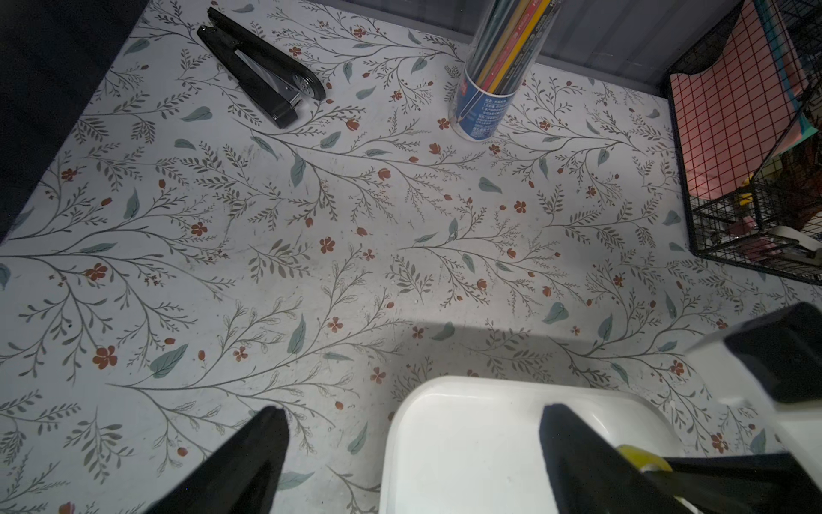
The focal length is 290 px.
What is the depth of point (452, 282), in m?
0.318
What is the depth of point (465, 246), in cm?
33.3
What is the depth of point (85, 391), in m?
0.243
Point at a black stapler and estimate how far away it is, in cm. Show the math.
Pixel: (272, 77)
Endpoints: (237, 82), (273, 46)
Size in pixels = sqrt((273 - 237)^2 + (82 - 46)^2) = 51 px
Actual size: about 5.5 cm
Depth = focal length * actual size / size in pixels = 290 * 5.5 / 51 = 31.3 cm
